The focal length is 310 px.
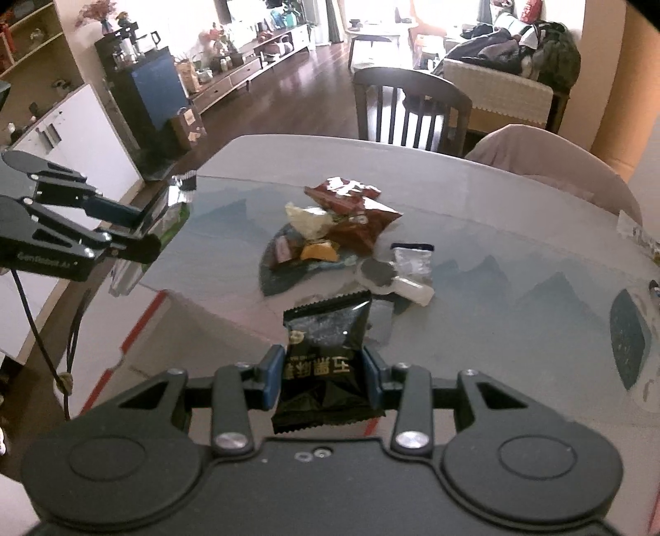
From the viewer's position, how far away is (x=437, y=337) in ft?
1.224

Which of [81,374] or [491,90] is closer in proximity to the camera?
[81,374]

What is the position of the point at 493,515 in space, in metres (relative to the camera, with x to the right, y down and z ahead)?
(0.028, 0.039, 0.034)

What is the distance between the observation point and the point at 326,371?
0.129 metres

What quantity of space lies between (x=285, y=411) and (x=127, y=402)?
7.1 centimetres

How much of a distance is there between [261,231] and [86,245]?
37.9cm

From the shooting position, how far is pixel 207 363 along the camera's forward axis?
1.269 feet

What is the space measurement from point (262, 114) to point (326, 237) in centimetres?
253.3

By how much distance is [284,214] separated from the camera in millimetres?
532

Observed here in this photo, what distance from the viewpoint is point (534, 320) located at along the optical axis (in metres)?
0.362

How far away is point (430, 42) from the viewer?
2960 millimetres

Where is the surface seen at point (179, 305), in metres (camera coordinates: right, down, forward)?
(-0.181, 0.030, 0.356)

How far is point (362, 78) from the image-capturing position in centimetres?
92.5

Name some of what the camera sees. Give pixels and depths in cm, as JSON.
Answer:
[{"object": "black snack packet", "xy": [326, 363], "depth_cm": 13.1}, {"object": "table", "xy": [495, 215], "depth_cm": 47.6}]

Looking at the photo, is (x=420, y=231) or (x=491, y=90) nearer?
(x=420, y=231)

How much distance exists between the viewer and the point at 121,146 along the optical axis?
1701 millimetres

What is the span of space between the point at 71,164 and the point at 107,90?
638 millimetres

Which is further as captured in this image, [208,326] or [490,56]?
[490,56]
